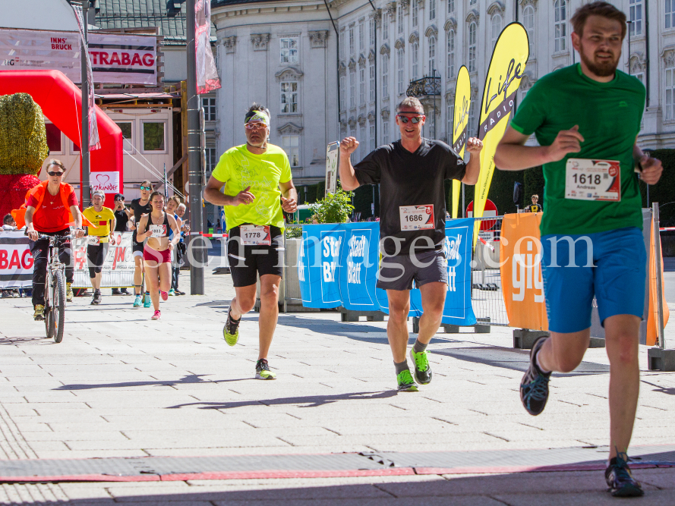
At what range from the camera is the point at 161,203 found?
14221 millimetres

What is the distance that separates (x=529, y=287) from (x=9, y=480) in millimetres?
5821

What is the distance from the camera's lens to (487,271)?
35.7 ft

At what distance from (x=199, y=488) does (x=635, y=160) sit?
7.24 feet

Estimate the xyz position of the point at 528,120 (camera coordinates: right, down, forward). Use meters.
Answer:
(0.80, -0.56, 4.32)

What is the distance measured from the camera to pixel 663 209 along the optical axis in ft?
122

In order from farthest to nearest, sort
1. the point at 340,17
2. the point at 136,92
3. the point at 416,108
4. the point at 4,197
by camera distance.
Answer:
the point at 340,17 > the point at 136,92 > the point at 4,197 > the point at 416,108

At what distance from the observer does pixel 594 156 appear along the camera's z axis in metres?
4.22

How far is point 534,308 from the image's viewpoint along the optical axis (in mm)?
8853

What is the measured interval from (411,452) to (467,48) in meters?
52.8

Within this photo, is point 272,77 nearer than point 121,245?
No

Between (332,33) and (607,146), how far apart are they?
7427cm

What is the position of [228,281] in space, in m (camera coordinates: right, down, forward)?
(-2.57, 0.66, 24.24)

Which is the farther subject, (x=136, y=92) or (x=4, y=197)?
(x=136, y=92)

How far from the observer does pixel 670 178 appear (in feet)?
123

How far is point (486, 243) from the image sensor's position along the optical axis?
11.7m

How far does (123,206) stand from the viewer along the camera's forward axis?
821 inches

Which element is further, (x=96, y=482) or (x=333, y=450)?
(x=333, y=450)

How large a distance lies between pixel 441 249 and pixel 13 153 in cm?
2160

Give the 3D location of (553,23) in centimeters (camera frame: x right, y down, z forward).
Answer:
(994, -1060, 4734)

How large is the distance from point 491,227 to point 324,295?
2.59 m

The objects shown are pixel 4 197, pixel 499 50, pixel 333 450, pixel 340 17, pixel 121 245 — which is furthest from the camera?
pixel 340 17

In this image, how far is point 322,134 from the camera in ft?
257
